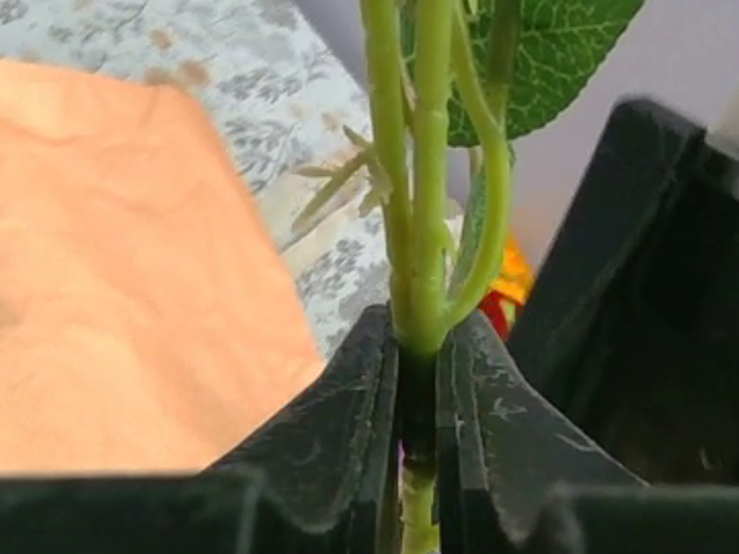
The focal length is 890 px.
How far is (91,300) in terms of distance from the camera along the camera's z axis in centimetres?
51.1

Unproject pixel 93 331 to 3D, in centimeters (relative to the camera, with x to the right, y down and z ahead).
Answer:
(-15.2, 2.9, 50.5)

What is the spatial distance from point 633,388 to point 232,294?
405 mm

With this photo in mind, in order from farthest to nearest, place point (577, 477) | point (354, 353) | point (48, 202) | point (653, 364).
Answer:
point (48, 202) > point (653, 364) > point (354, 353) > point (577, 477)

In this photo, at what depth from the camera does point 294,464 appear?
8.2cm

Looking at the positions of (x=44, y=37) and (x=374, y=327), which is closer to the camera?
(x=374, y=327)

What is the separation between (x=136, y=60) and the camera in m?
0.696

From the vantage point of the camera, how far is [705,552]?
0.031 meters

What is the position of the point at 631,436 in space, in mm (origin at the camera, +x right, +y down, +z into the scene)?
(67, 41, 223)

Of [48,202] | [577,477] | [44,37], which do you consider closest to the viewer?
[577,477]

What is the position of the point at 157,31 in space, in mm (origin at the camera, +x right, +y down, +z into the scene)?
(-174, -202, 729)

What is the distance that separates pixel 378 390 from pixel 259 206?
1.988 ft

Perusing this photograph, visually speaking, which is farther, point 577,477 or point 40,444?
point 40,444

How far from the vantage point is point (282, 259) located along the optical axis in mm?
639

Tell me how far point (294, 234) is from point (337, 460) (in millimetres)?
623

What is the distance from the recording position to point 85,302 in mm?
509

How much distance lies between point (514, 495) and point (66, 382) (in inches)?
17.67

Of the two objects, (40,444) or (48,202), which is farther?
(48,202)

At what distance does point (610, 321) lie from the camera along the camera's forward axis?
20.8cm

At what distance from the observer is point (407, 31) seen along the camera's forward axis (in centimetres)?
9.9

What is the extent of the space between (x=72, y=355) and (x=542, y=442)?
0.444 m

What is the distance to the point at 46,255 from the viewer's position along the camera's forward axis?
0.505 metres

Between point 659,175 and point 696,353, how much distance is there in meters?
0.045
